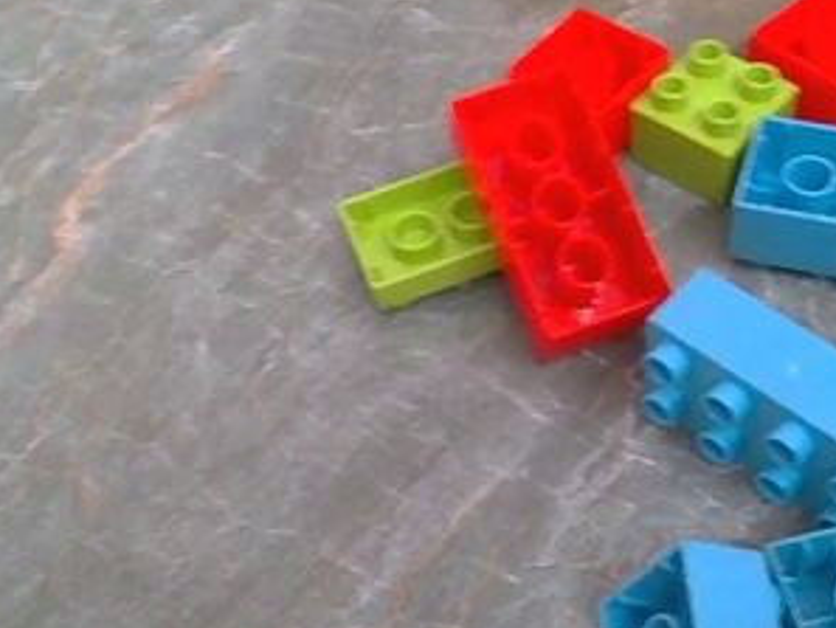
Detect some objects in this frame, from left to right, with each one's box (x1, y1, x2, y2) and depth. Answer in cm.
- green toy brick: [341, 163, 498, 310], 28.7 cm
- red toy brick: [453, 73, 670, 360], 26.6 cm
- red toy brick: [509, 8, 670, 152], 29.4 cm
- green toy brick: [631, 39, 799, 206], 28.4 cm

